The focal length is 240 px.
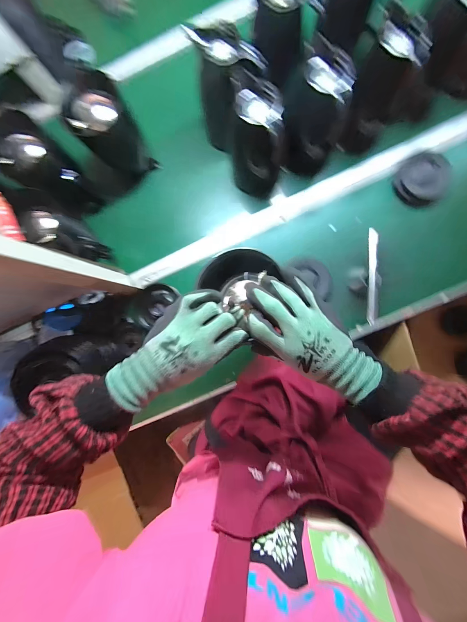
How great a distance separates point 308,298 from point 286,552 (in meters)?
0.24

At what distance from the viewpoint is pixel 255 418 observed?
0.49 metres

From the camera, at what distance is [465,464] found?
0.786ft

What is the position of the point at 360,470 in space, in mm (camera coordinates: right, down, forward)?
(259, 325, 487)

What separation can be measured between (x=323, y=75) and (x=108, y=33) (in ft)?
2.25

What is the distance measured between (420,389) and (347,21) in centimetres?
72.7

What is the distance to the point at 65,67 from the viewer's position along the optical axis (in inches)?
24.23

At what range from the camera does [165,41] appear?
0.61 metres

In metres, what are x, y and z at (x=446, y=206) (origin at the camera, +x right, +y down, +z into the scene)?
(0.482, -0.236, 0.542)

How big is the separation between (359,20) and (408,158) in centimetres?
29.5

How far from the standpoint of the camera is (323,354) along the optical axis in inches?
10.60

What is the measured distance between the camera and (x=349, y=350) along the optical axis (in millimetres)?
279

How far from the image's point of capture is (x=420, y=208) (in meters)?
0.56

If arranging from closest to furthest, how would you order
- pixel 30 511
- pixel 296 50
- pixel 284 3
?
1. pixel 30 511
2. pixel 284 3
3. pixel 296 50

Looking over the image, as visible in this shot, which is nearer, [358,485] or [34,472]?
[34,472]

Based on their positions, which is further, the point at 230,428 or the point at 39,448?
the point at 230,428

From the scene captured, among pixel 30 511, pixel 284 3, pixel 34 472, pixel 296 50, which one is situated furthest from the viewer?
pixel 296 50

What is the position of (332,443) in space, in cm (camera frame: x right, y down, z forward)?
(21.7, 29.1, 52.5)

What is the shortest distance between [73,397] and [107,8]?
953 millimetres

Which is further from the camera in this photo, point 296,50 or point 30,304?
point 30,304

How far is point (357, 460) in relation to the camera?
1.613ft

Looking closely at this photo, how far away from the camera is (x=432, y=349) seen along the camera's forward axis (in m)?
0.88

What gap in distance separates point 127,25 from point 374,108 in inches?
27.68
